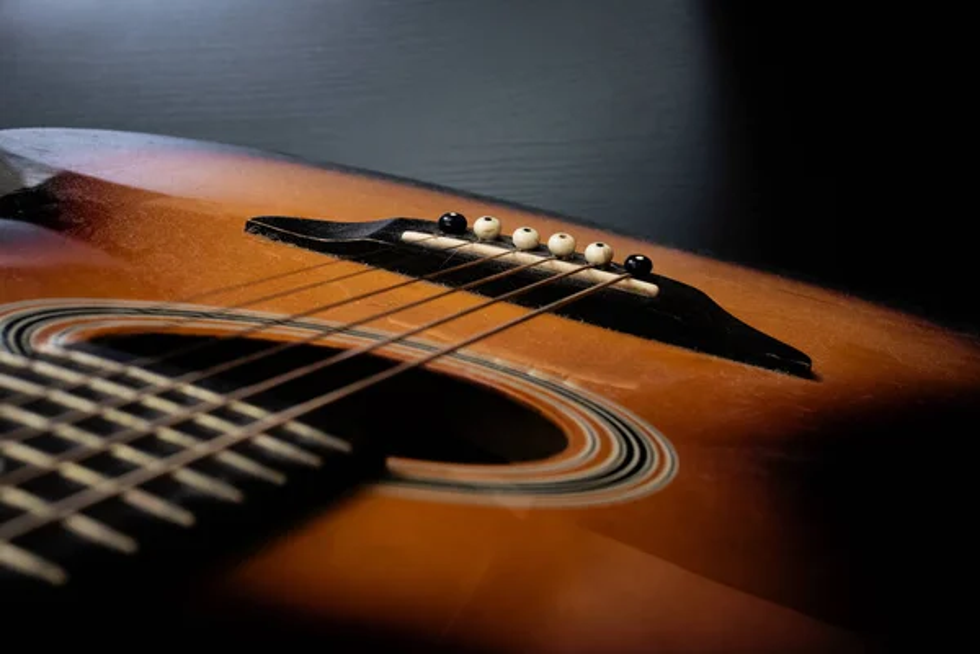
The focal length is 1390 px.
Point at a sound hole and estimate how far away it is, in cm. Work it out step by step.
Position in the image: (366, 412)
Opposite edges: (85, 344), (565, 445)
Size in the image = √((565 - 85)² + (445 - 344)²) = 491 px
True size ≈ 10.2 cm
Distance from the camera = focal length × true size / size in the image = 1390 × 10.2 / 491 = 28.9 cm
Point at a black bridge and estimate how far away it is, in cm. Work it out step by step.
Position in the image: (598, 309)
Opposite edges: (250, 221), (809, 358)
Size in the image = √((809 - 250)² + (358 - 221)²) = 576 px
True size ≈ 13.9 cm
Distance from the camera = focal length × true size / size in the image = 1390 × 13.9 / 576 = 33.5 cm
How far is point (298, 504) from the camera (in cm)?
22.2
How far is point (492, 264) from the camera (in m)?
0.351
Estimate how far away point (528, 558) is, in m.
0.220
